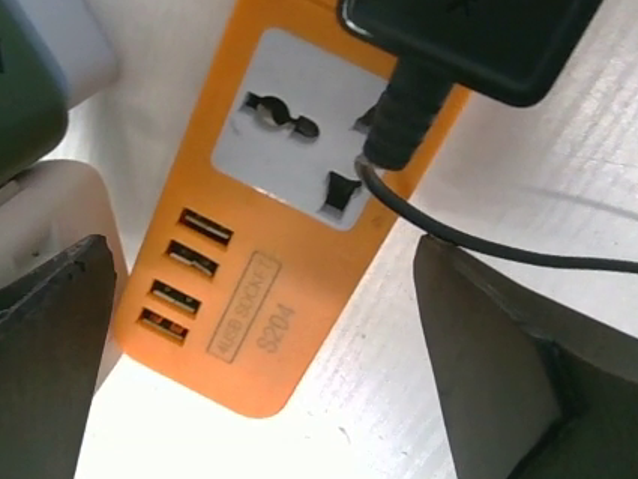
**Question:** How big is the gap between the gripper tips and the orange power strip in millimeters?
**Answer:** The gap is 11 mm.

